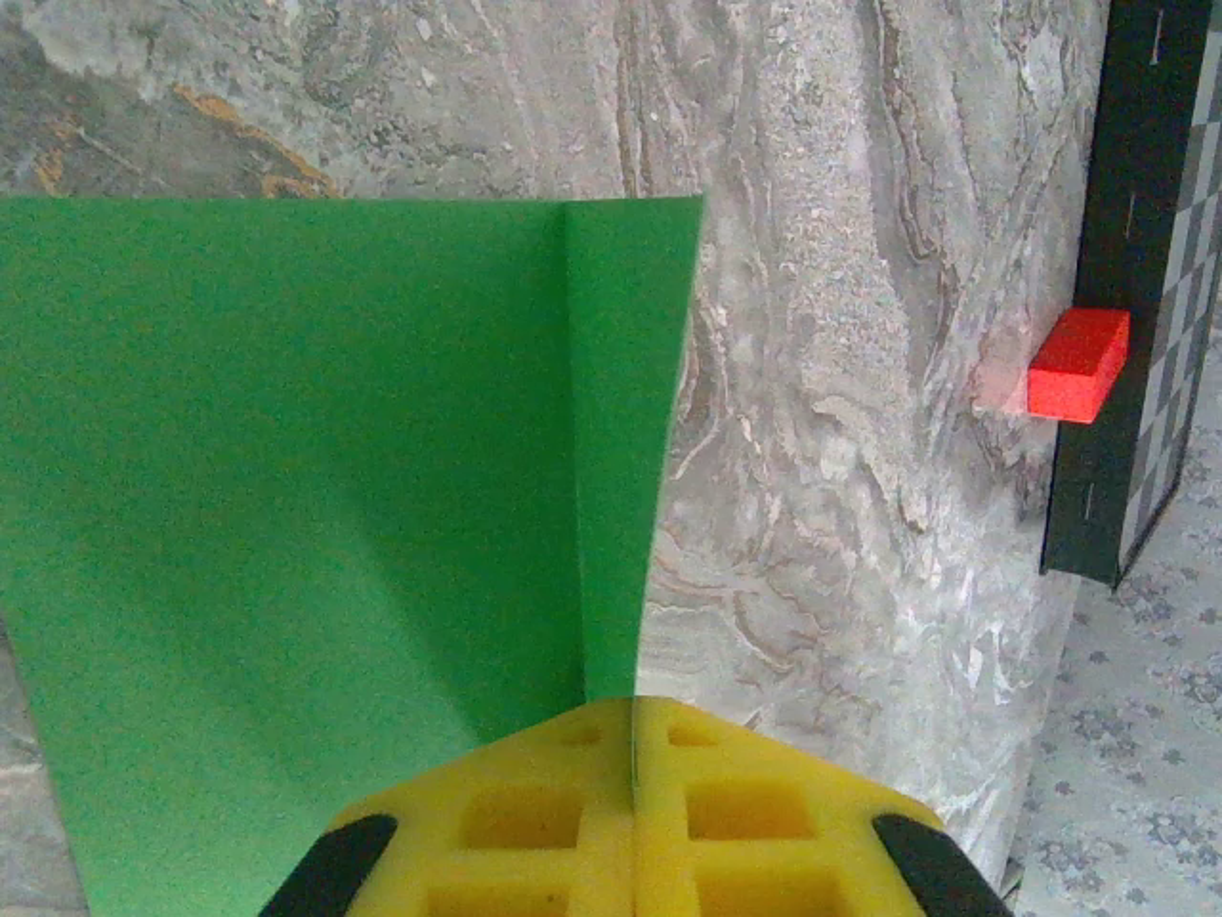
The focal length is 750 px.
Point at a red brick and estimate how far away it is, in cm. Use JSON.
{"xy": [1074, 365], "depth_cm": 36.5}
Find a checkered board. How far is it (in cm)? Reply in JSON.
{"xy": [1146, 287], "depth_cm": 38.3}
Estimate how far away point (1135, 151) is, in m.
0.37
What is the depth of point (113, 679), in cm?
10.0
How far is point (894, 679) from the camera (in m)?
0.32
